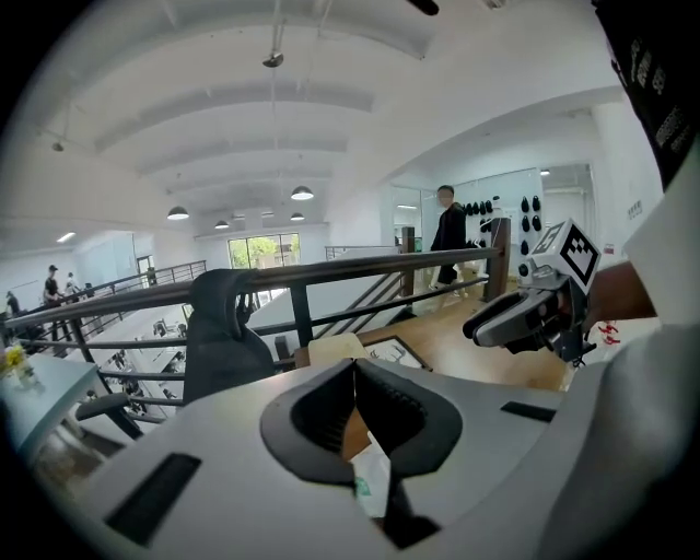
the surface at x=433, y=214 depth value - 375 centimetres
the surface at x=366, y=179 depth - 299 centimetres
distance from camera to the surface at x=237, y=158 - 302 centimetres
which farther the surface at x=328, y=182 or the surface at x=421, y=199 - The surface at x=328, y=182
the surface at x=315, y=160 camera depth - 391 centimetres
depth to the surface at x=464, y=194 - 293 centimetres
dist the surface at x=464, y=194 to the surface at x=433, y=214 - 92 centimetres
